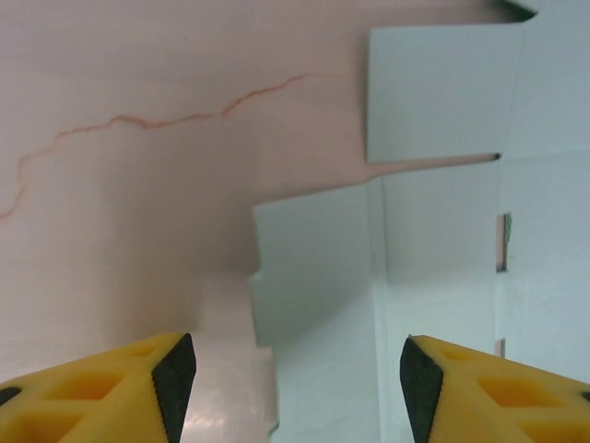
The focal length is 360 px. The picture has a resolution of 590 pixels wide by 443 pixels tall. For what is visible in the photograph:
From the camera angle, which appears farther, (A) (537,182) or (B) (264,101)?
(A) (537,182)

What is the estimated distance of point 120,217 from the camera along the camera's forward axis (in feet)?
0.303

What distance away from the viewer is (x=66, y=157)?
0.087 m

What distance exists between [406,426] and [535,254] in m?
0.076

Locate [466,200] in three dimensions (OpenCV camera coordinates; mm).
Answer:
(56, -7, 116)

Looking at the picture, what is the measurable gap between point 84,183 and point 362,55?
0.080m

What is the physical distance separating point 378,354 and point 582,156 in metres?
0.097

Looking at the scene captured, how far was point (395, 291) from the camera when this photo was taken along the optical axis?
0.379 feet

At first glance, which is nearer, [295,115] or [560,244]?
[295,115]

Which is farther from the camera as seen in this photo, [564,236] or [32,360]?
[564,236]

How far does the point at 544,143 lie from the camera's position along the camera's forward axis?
0.389 feet

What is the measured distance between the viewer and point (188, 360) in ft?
0.299

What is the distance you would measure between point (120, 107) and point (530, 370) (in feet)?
0.353

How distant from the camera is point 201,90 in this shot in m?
0.092

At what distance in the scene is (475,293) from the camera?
0.123 metres

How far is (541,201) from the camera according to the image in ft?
0.403

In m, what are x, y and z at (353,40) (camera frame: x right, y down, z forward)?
(0.016, -0.049, 0.098)

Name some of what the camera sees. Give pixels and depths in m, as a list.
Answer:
- blue box [442, 277]: 0.119 m
